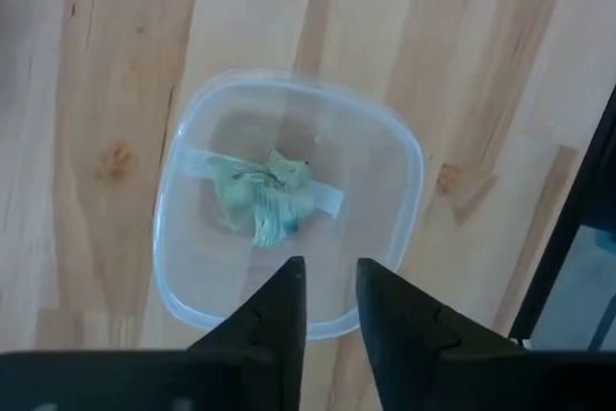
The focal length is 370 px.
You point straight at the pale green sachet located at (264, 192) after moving 1.0 inches left and 0.2 inches up.
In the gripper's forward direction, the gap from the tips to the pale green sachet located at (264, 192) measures 2.4 inches.
